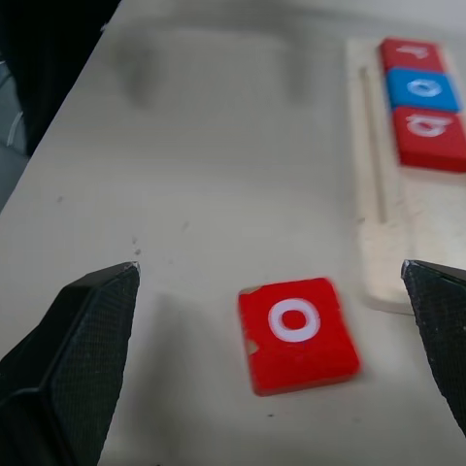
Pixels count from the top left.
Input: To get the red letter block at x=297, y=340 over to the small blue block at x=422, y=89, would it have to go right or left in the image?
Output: Right.
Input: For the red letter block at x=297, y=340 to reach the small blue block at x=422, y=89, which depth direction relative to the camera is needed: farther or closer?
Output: Farther.
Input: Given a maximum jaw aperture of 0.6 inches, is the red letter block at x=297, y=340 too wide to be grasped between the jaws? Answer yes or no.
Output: Yes.
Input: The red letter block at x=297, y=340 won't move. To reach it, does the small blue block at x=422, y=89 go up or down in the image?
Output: Down.
